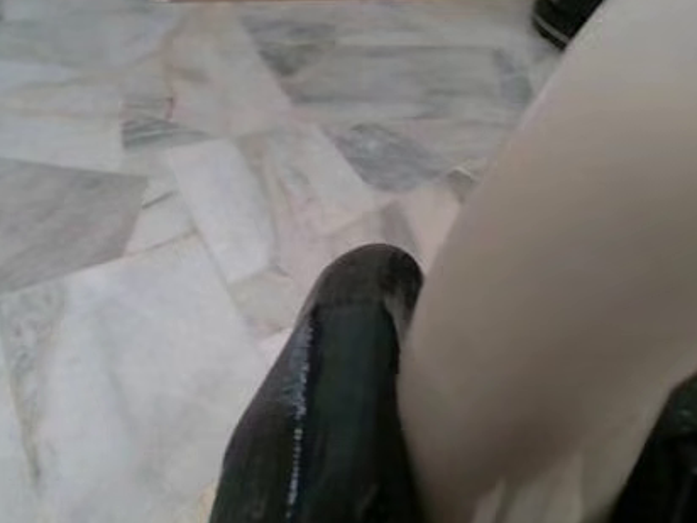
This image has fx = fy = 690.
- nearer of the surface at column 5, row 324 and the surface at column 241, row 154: the surface at column 5, row 324
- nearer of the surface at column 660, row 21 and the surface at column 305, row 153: the surface at column 660, row 21
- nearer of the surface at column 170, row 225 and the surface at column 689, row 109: the surface at column 689, row 109
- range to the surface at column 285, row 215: 116.6 cm
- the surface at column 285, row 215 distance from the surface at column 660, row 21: 111.3 cm
